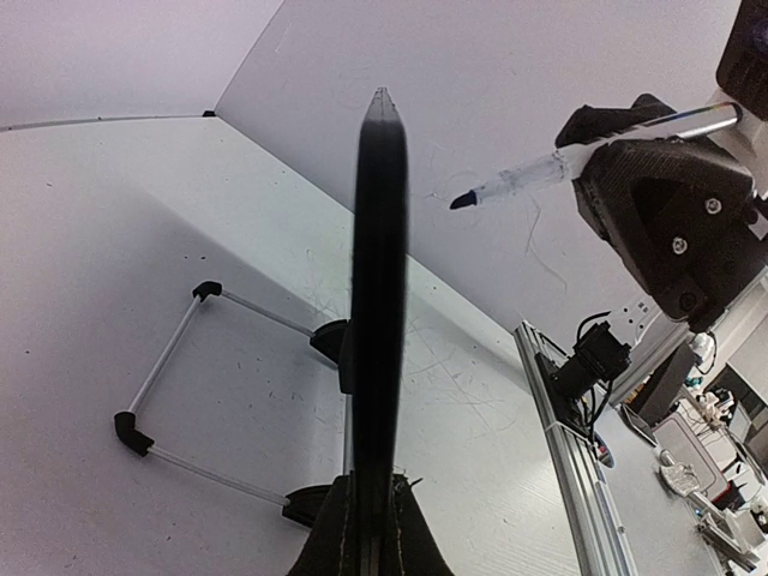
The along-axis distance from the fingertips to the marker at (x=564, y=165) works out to 5.0 cm.
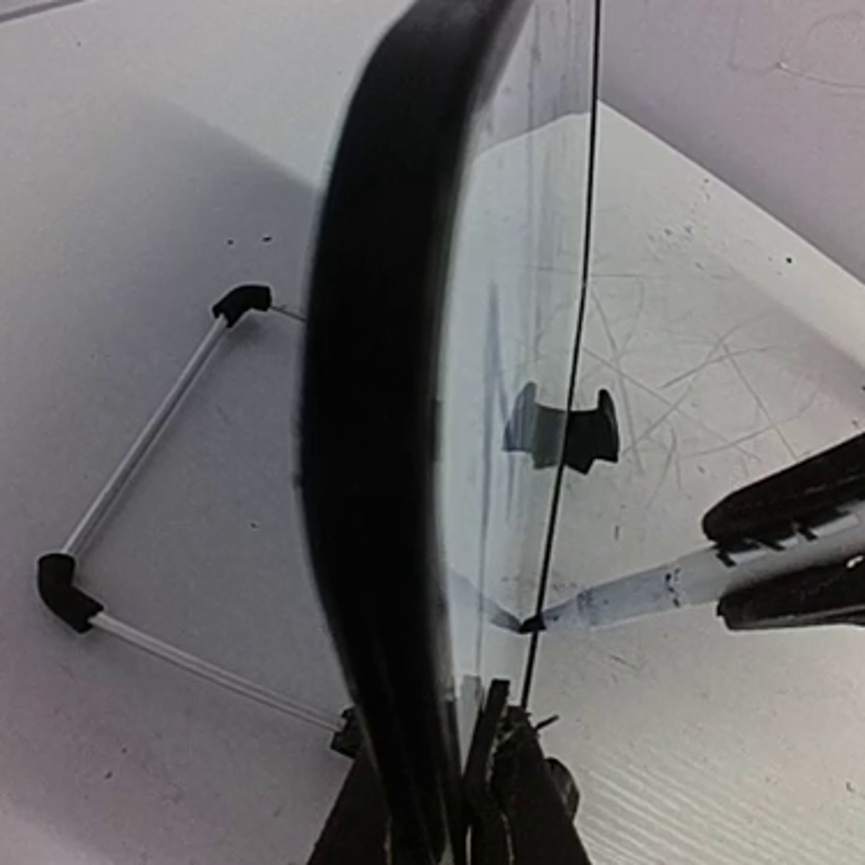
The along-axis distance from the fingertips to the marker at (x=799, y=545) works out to 3.1 cm.
